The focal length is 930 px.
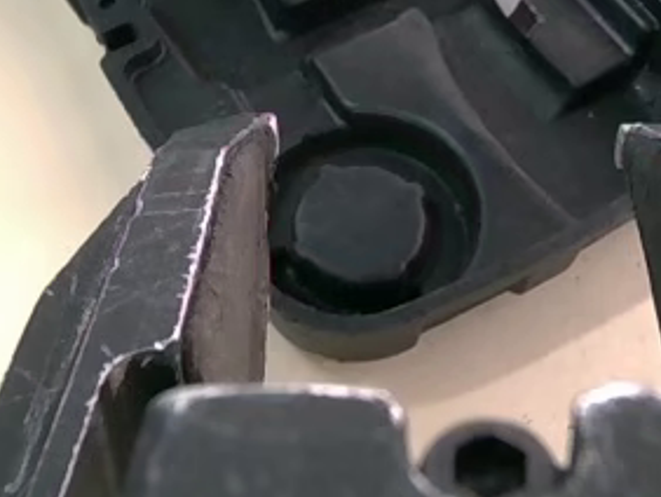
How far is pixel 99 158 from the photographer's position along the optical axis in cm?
26.1

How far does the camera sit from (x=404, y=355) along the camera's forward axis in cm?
22.5

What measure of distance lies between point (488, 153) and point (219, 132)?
0.15 m

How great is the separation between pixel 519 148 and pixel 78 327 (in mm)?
185

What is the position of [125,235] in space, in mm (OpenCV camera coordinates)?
(-15, -1, 72)

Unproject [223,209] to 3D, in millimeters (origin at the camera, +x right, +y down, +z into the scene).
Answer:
(-8, -3, 76)

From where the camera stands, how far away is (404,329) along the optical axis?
20.8cm

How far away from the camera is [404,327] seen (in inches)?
8.12

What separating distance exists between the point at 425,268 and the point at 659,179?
12.9cm

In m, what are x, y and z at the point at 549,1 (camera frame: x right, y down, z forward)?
(0.064, -0.071, 0.260)

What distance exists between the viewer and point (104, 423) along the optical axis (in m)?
0.07

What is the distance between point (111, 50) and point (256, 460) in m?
0.21

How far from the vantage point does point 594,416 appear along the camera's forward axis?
6.3 cm

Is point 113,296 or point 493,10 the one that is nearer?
point 113,296

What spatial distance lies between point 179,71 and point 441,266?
0.09m

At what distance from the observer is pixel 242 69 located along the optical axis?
10.16 inches

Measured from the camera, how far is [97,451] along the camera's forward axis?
6.6cm

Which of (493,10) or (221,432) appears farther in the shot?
(493,10)

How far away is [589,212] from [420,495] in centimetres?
17.9

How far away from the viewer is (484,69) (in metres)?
0.25
